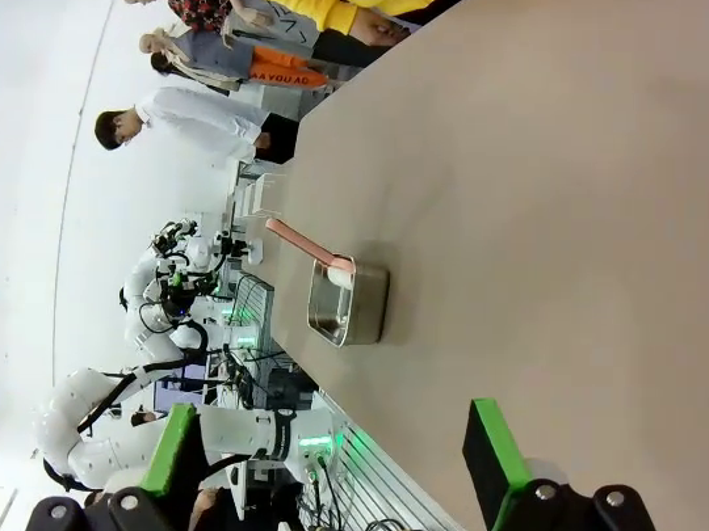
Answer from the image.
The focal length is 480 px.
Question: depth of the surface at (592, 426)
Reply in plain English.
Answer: 0.312 metres.

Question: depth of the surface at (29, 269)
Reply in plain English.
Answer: 3.556 metres.

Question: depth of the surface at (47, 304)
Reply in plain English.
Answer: 3.654 metres.

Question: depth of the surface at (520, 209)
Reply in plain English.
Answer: 0.430 metres.

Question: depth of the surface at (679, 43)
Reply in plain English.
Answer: 0.268 metres.

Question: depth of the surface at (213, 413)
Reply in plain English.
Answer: 1.004 metres.

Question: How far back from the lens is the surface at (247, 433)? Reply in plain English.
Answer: The depth is 1.032 metres.

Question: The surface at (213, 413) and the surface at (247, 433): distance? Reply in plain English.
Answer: I get 0.093 metres.

